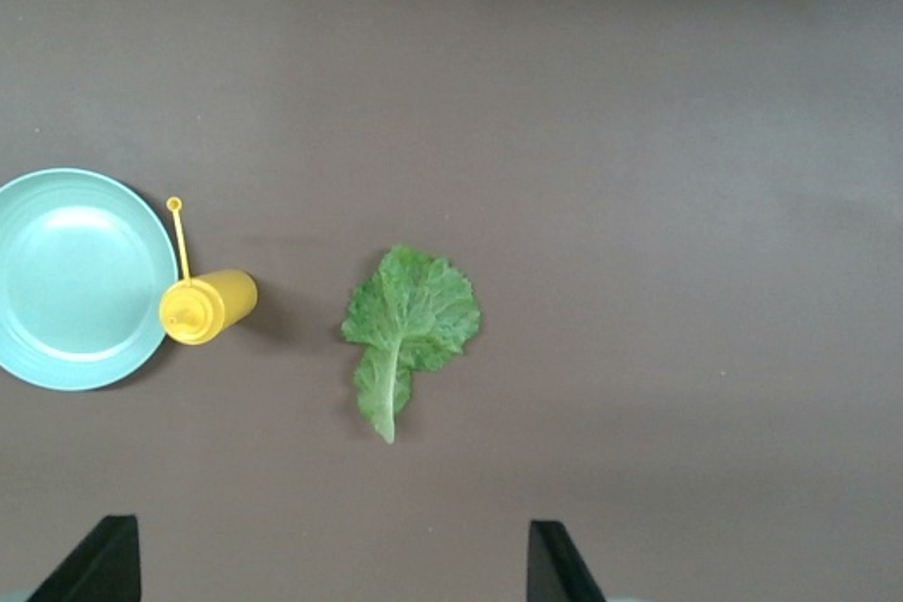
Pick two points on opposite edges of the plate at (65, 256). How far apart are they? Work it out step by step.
Real size ~ 19.8 cm
Edge pixels: (41, 386), (86, 171)
Apparent size = sqrt((86 - 41)**2 + (386 - 171)**2) = 220 px
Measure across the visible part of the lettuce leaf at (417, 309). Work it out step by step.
Real size ~ 14.0 cm
Edge pixels: (357, 387), (452, 265)
Apparent size = sqrt((452 - 357)**2 + (387 - 265)**2) = 155 px
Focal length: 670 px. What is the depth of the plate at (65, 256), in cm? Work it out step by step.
Distance from the camera = focal length * real size / apparent size = 670 * 19.8 / 220 = 60.3 cm
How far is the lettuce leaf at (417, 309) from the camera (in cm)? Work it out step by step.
Distance from the camera = focal length * real size / apparent size = 670 * 14.0 / 155 = 60.5 cm
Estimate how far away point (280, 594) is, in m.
0.636
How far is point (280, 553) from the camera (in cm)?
63.3
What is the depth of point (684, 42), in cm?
59.6
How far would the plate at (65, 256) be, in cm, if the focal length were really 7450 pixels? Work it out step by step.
Distance from the camera = focal length * real size / apparent size = 7450 * 19.8 / 220 = 670.5 cm
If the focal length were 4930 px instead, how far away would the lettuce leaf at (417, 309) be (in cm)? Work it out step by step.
Distance from the camera = focal length * real size / apparent size = 4930 * 14.0 / 155 = 445.3 cm
